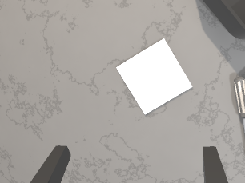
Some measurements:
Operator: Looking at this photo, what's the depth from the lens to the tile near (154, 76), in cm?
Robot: Its depth is about 35.1 cm.
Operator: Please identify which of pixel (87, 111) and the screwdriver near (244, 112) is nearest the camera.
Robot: It looks like the screwdriver near (244, 112) is nearer.
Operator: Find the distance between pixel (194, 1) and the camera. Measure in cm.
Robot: Roughly 32.7 cm from the viewpoint.
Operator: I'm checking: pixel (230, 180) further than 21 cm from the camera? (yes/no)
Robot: Yes.
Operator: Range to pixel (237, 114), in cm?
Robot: That's 33.7 cm.
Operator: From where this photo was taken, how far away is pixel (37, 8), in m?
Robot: The camera is 0.377 m from pixel (37, 8).
